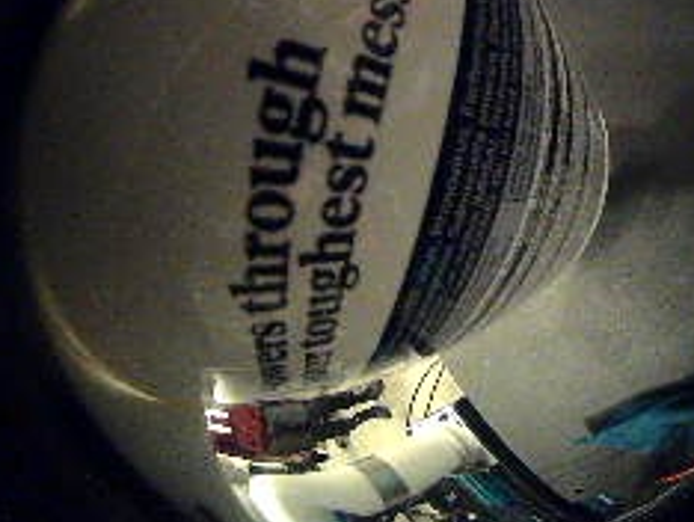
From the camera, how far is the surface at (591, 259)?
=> The scene depth at the surface at (591, 259) is 108 mm.
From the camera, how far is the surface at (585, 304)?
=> The scene depth at the surface at (585, 304) is 114 mm.
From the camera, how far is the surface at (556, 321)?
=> The scene depth at the surface at (556, 321) is 139 mm.
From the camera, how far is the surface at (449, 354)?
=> The scene depth at the surface at (449, 354) is 252 mm.
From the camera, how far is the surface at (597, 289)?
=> The scene depth at the surface at (597, 289) is 105 mm.
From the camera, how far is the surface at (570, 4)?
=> The scene depth at the surface at (570, 4) is 38 mm.
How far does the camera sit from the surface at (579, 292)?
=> In camera coordinates, the surface at (579, 292) has a depth of 119 mm.
